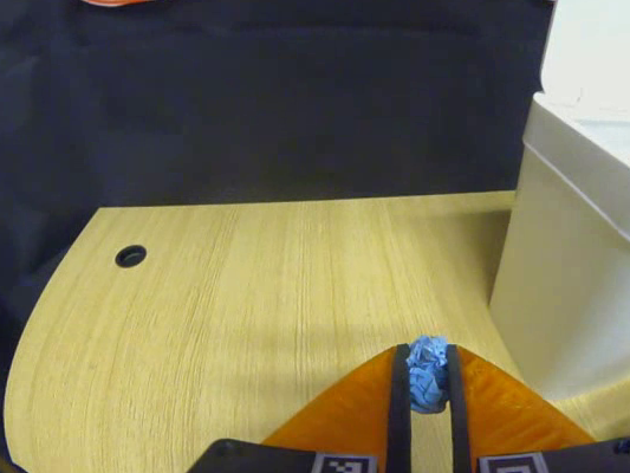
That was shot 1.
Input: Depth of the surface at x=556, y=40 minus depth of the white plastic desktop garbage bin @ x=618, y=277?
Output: 4.8 cm
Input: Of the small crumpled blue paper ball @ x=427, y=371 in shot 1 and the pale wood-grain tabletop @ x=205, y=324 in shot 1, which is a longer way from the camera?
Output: the pale wood-grain tabletop
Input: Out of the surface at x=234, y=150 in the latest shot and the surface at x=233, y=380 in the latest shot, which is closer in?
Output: the surface at x=233, y=380 in the latest shot
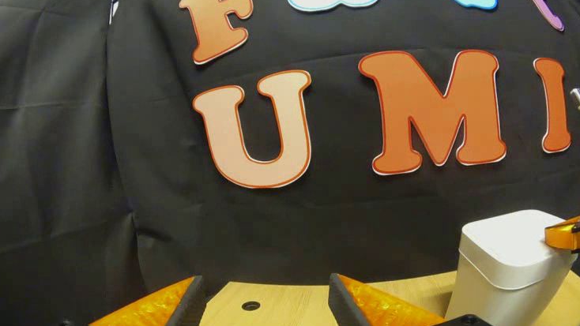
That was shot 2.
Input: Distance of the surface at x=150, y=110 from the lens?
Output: 74.7 cm
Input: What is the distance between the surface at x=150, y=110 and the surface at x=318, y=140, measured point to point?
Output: 56.9 cm
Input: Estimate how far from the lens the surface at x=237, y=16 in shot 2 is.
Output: 65.4 cm
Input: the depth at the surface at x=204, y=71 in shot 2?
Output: 70.5 cm
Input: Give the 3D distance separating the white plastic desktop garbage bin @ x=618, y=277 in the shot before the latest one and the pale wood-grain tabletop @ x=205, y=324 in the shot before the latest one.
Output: 46.1 cm
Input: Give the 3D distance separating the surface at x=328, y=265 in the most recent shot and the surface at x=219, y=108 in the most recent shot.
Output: 61.5 cm
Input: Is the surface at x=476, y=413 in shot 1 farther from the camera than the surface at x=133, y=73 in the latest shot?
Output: nope
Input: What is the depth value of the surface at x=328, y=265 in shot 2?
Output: 68.3 cm
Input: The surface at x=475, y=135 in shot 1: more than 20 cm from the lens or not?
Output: yep
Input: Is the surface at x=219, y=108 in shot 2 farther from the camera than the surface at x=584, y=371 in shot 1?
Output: yep
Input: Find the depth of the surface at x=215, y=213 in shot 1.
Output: 66.9 cm
